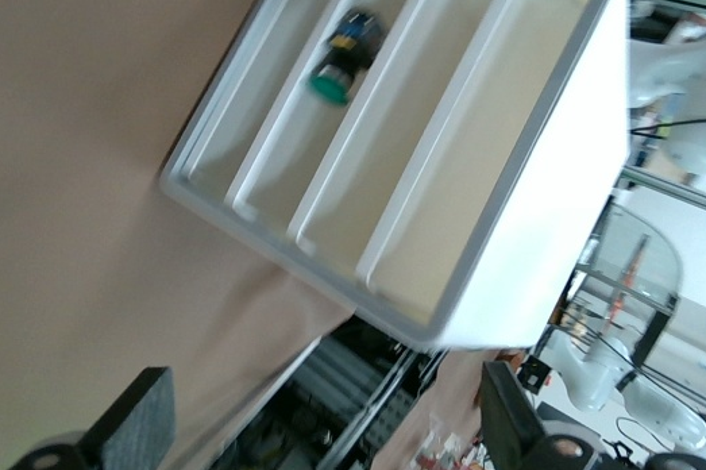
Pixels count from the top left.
### Can you tell me the distance from the gripper's fingers to the green mushroom cap?
Estimated at 31.3 cm.

